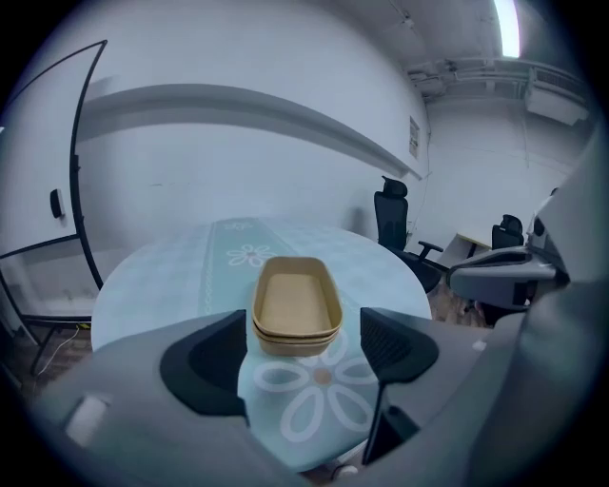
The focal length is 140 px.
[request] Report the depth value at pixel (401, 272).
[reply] 0.398 m
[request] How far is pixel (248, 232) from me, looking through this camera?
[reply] 0.638 m
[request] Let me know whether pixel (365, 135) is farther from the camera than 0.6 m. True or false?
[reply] true
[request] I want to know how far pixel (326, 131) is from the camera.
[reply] 1.018 m
